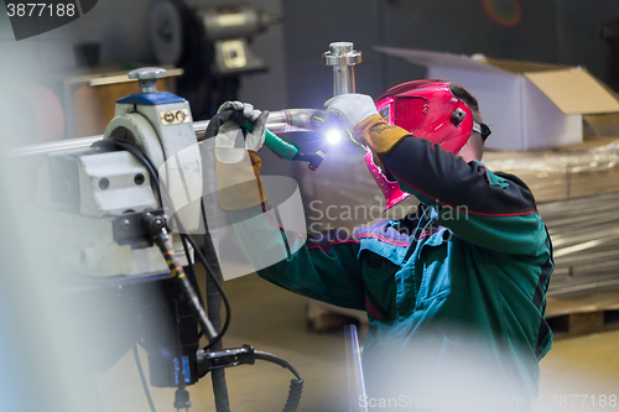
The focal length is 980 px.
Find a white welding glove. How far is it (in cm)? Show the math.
Position in the image: (352, 107)
Endpoints: (324, 104), (378, 111)
Size in the image = √((378 − 324)² + (111 − 104)²) = 54 px
Real size ≈ 15.7 cm
Depth = focal length × real size ÷ size in the image = 980 × 15.7 ÷ 54 = 284.9 cm
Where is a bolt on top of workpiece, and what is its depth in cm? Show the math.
Position in the image: (147, 78)
Endpoints: (130, 78), (165, 76)
Size in the image = √((165 − 130)² + (78 − 76)²) = 35 px
Real size ≈ 8.7 cm
Depth = focal length × real size ÷ size in the image = 980 × 8.7 ÷ 35 = 243.6 cm
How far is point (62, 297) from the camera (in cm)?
233.4
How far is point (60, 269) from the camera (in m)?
2.43
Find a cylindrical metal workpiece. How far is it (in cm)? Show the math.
Position in the image: (343, 66)
Endpoints: (341, 42), (344, 93)
Size in the image = √((344 − 341)² + (93 − 42)²) = 51 px
Real size ≈ 14.0 cm
Depth = focal length × real size ÷ size in the image = 980 × 14.0 ÷ 51 = 269.0 cm
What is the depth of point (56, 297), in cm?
233.1
